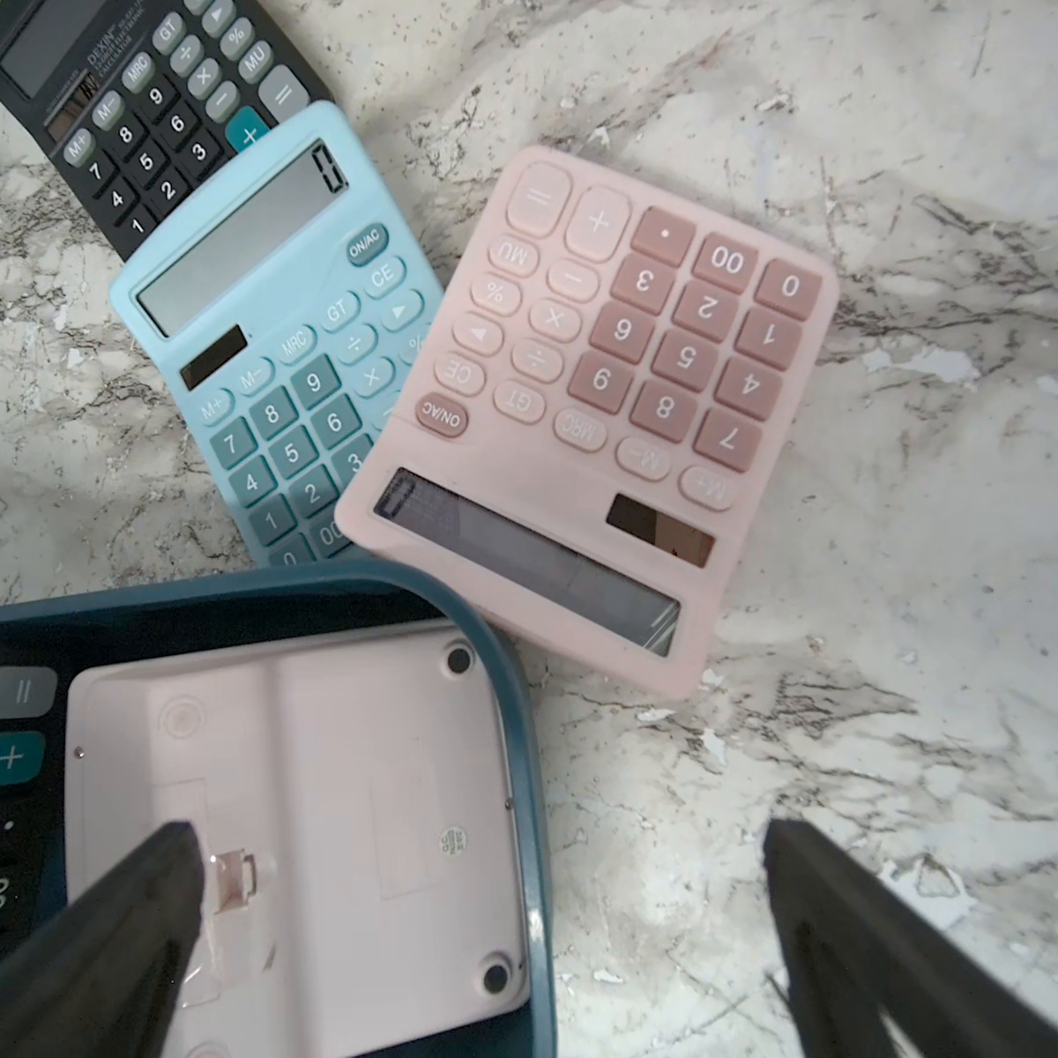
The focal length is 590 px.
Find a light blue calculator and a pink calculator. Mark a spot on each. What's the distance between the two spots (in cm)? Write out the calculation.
Light blue calculator: at (279, 292), depth ~ 22.3 cm
Pink calculator: at (567, 472), depth ~ 18.8 cm
Difference across the image ~ 12.2 cm
Depth difference = 22.3 - 18.8 = 3.5 cm
Straight-line distance = sqrt(difference across the image**2 + depth difference**2) = sqrt(12.2**2 + 3.5**2) = 12.7 cm
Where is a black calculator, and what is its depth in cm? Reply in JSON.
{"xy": [144, 85], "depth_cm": 25.6}
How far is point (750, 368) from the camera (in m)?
0.187
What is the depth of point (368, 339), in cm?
22.1
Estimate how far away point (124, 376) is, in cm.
28.9
